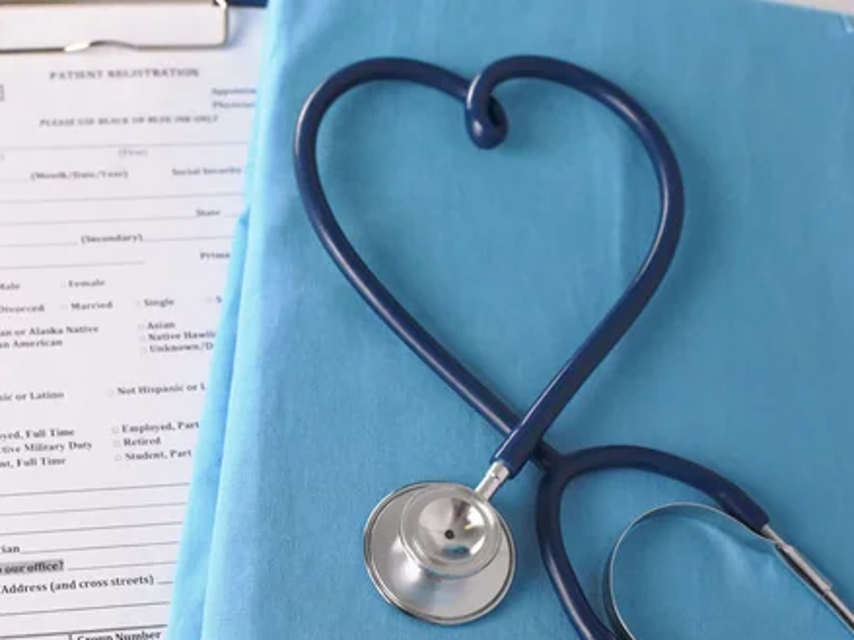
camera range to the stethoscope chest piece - 615 mm
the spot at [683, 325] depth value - 671 mm
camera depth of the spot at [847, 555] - 652 mm
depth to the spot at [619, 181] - 686 mm
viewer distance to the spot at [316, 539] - 629 mm
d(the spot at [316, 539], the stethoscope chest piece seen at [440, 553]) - 39 mm
